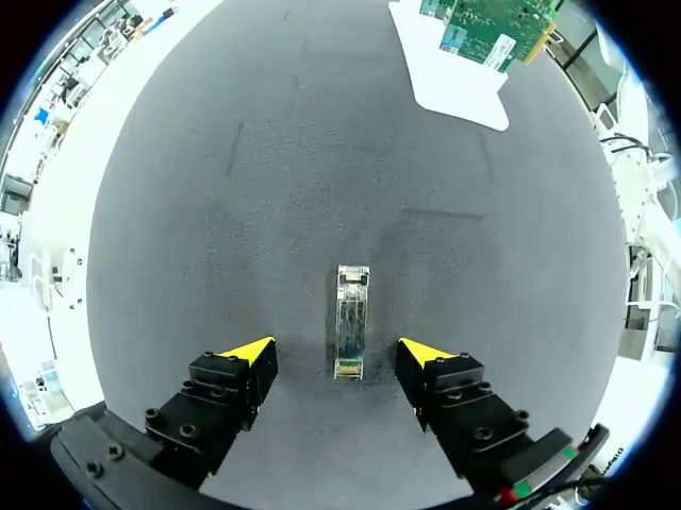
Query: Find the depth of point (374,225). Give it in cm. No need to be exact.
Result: About 11 cm from the camera.
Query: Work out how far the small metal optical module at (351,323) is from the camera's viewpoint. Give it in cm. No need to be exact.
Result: 11 cm from the camera.
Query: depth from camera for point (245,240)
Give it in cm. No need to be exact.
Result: 11 cm.
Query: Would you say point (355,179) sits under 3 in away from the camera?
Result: no
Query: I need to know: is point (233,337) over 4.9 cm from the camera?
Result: yes
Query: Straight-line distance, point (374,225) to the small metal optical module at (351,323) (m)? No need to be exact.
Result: 0.05 m
